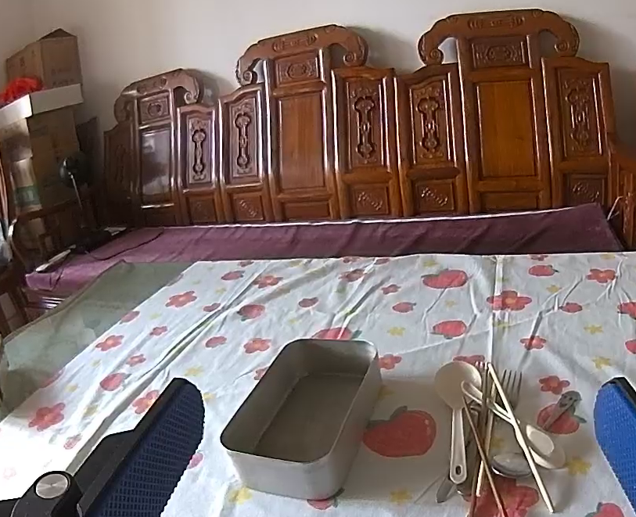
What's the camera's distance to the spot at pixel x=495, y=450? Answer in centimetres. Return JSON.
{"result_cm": 43.2}
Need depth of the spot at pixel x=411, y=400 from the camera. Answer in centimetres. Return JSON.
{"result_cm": 53.6}
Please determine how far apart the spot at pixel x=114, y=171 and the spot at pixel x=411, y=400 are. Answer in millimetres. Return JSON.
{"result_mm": 1981}
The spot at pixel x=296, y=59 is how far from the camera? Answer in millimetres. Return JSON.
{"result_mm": 1632}
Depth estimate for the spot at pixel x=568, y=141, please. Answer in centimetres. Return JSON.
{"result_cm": 130.4}
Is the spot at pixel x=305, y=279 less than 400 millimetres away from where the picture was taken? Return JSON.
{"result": false}
